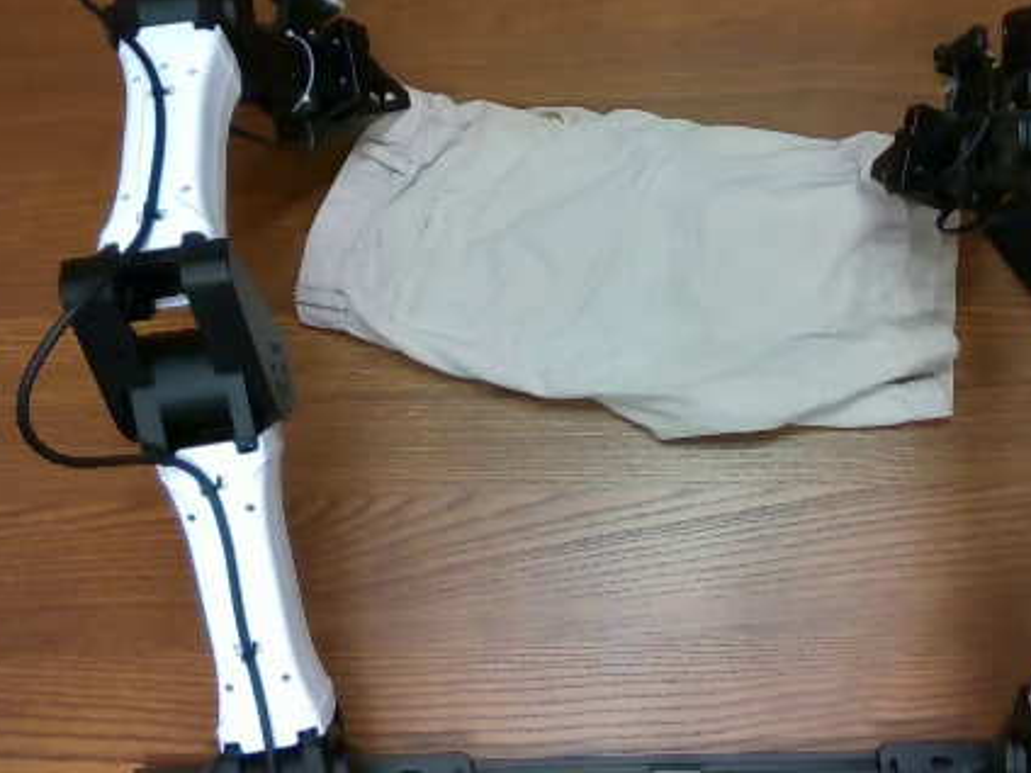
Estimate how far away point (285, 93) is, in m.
0.836
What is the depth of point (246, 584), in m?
0.657
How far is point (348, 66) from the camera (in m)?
0.854
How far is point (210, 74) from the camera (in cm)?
68.3
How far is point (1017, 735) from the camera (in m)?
0.709
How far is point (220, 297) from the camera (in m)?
0.603
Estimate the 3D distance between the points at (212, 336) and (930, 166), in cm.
54.2
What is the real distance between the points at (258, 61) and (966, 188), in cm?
53.4
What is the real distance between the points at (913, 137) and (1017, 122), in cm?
14.2
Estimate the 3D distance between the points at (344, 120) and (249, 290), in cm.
30.4
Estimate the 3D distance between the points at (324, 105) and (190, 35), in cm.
18.0
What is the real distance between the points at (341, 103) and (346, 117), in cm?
2.8
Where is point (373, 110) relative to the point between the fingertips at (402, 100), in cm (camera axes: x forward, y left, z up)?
-6.2, 1.1, -2.1
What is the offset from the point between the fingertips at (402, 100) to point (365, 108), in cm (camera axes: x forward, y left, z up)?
-7.4, 1.4, -2.1
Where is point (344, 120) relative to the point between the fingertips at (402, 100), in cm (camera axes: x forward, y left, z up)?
-7.3, 3.2, -3.1
